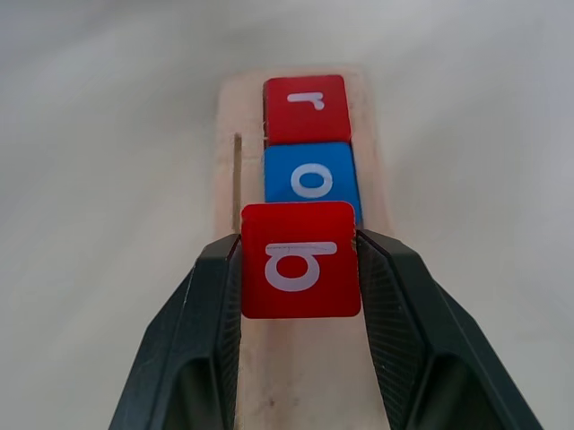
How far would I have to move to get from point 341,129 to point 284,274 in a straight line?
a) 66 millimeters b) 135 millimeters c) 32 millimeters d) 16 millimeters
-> a
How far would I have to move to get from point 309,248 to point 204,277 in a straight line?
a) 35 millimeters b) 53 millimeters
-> a
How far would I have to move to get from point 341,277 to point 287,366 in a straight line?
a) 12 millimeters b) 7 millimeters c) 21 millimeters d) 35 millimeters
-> d
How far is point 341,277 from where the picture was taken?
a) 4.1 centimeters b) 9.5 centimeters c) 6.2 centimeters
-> b
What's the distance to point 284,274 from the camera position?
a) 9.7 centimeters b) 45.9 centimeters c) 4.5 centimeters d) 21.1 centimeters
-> a
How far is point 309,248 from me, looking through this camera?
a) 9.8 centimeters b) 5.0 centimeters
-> a
